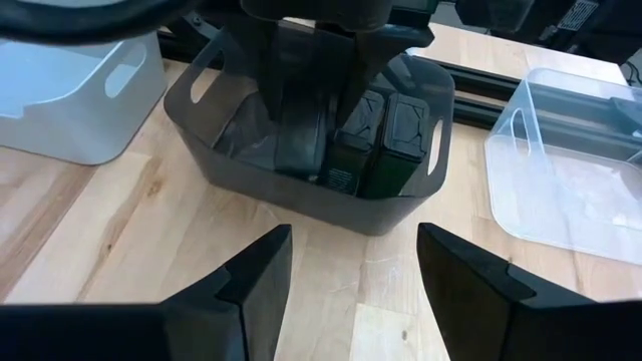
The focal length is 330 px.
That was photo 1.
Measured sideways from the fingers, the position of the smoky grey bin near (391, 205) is 35 millimeters to the right.
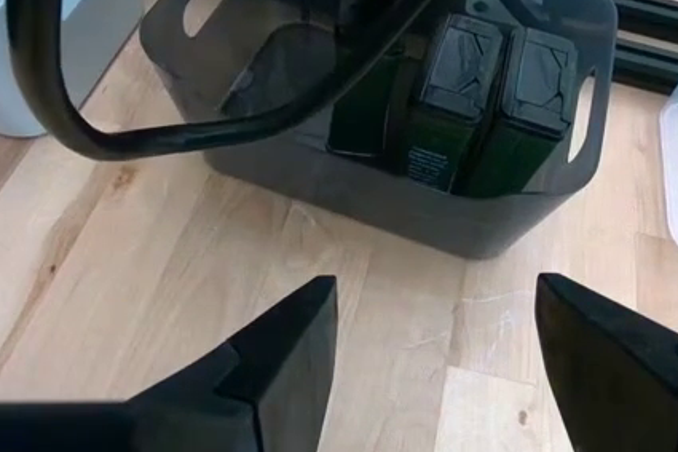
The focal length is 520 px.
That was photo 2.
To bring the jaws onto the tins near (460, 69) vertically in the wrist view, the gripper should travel 35 millimeters up.
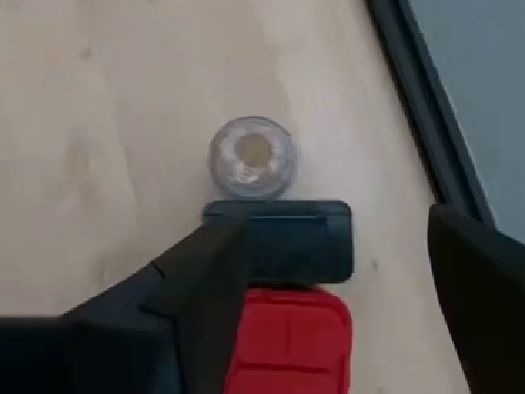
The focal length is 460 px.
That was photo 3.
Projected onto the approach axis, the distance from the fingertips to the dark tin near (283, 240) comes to 55 millimeters.
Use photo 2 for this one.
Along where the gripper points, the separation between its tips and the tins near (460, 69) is 124 millimeters.
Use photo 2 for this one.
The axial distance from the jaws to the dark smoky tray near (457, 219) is 118 millimeters.
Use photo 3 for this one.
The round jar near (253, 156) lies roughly 100 millimeters from the fingertips.
